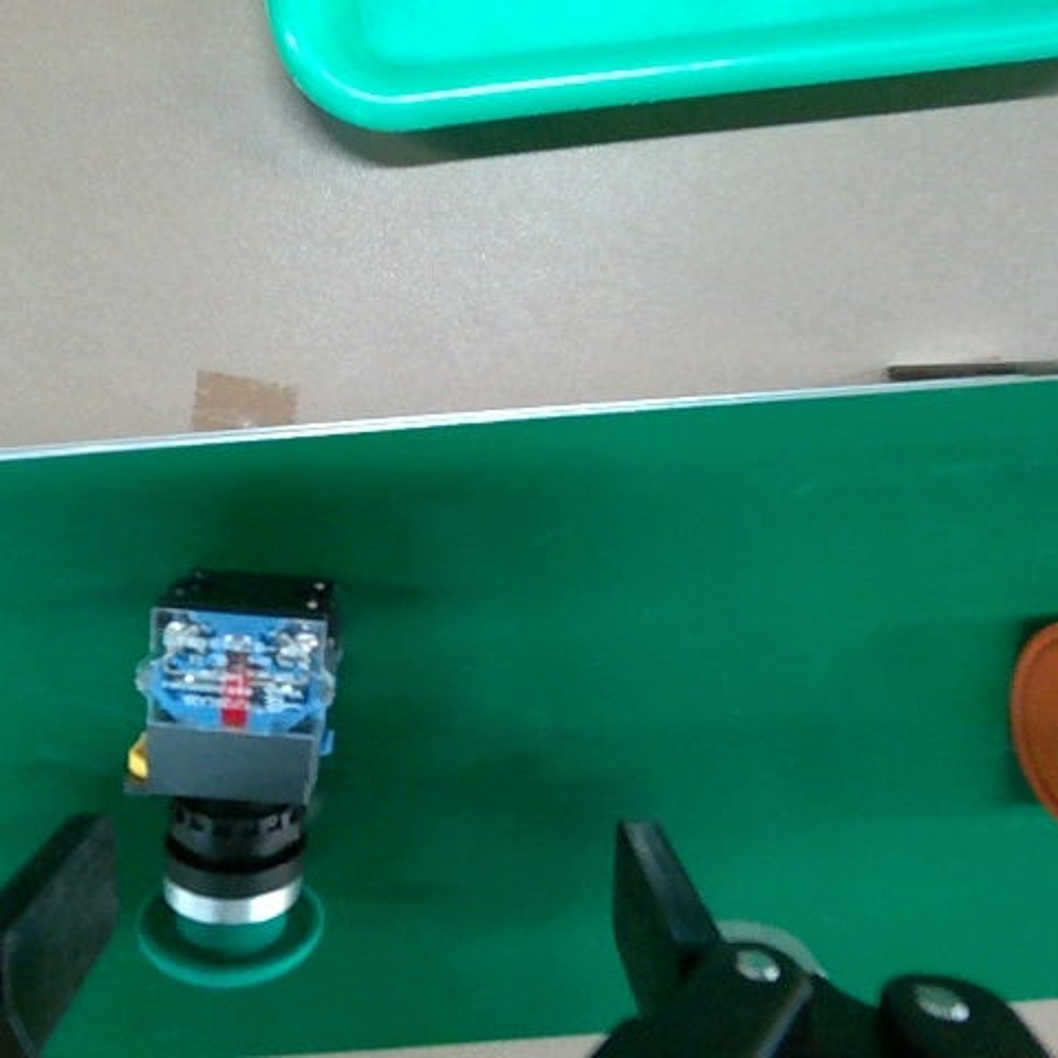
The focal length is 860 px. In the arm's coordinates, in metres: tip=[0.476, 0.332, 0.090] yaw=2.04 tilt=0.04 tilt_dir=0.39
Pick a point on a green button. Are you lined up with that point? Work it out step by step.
Green button: at (236, 761)
Where the gripper would land: (380, 778)
Gap right in the image ≈ -0.024 m
Gap up in the image ≈ 0.019 m
Image right, in the arm's axes = (cos(yaw), sin(yaw)) = (cos(2.04), sin(2.04)) = (-0.452, 0.892)
Image up, in the arm's axes = (-sin(yaw), cos(yaw)) = (-0.892, -0.452)
Move = gap right × image right + gap up × image up = -0.024 × (-0.452, 0.892) + 0.019 × (-0.892, -0.452) = (-0.006, -0.030) m
New position = tip + move = (0.476, 0.332) + (-0.006, -0.030) = (0.470, 0.302) m
Distance to move = √((-0.006)² + (-0.030)²) = 0.031 m
Lined up (within 0.02 m)? 0.031 ≥ 0.02, so no
